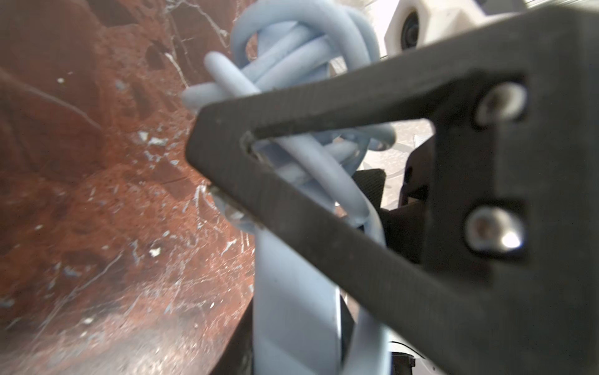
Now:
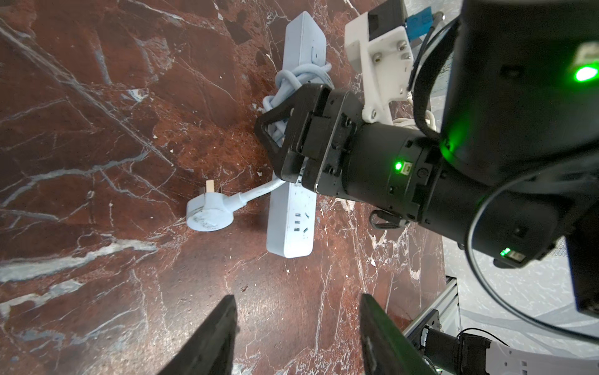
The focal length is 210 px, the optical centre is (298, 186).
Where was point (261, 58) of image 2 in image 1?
[156, 58]
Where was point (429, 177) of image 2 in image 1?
moved
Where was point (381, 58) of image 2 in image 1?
moved
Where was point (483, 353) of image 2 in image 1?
[409, 371]
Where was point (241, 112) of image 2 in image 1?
[115, 148]
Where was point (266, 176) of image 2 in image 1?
[168, 252]
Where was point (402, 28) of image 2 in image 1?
moved
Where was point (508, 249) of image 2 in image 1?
moved
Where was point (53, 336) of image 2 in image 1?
out of view
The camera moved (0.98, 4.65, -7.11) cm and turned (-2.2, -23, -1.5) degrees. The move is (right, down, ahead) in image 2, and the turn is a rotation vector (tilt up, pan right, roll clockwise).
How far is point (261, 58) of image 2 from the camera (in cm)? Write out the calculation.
Match in image 1: (156, 58)
Lens distortion: small, but non-square pixels can throw off triangulation
Estimated depth ≈ 25.2 cm
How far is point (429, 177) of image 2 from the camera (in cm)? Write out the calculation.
Match in image 1: it moved, so can't triangulate
Estimated depth ≈ 12.0 cm
